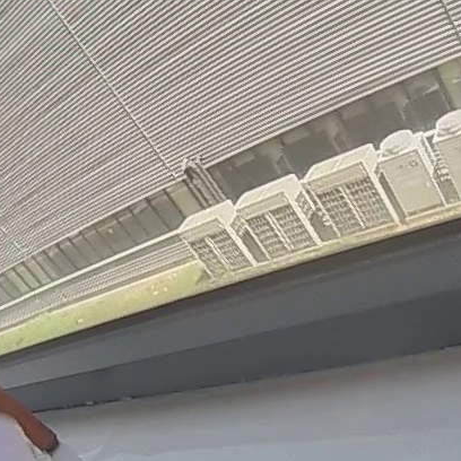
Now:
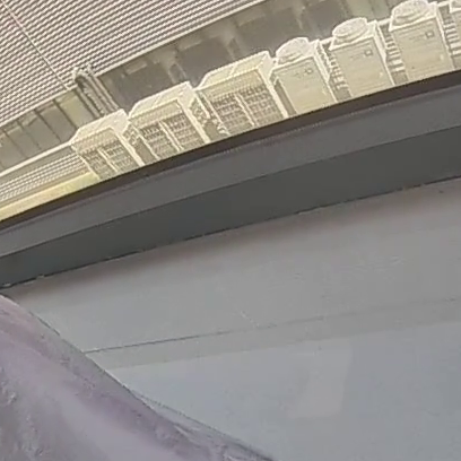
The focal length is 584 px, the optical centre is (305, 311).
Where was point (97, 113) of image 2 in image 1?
[205, 203]
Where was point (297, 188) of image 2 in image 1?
[449, 315]
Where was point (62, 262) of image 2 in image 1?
[157, 381]
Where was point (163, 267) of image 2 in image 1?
[275, 402]
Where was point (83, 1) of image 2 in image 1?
[186, 80]
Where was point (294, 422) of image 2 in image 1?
out of view
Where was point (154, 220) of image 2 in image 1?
[266, 344]
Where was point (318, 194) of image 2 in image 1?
out of view
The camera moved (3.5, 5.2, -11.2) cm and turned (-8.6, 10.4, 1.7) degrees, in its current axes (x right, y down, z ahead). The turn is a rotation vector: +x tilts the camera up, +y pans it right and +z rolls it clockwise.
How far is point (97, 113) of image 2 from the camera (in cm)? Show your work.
In image 1: (205, 203)
Lens distortion: too large to triangulate
Depth: about 62.3 cm
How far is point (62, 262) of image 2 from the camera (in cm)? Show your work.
In image 1: (157, 381)
Lens distortion: too large to triangulate
Depth: about 69.5 cm
